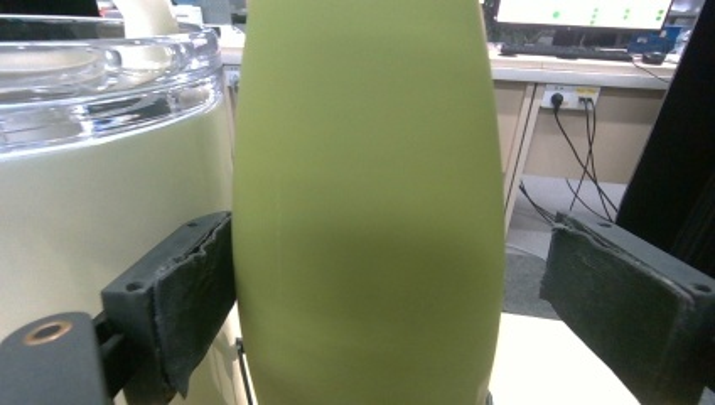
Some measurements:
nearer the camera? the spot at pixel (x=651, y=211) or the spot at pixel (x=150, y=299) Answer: the spot at pixel (x=150, y=299)
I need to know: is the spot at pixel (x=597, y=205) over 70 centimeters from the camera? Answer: yes
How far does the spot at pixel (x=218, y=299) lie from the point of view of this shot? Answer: 8.2 centimeters
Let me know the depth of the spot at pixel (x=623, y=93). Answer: 120.5 centimeters
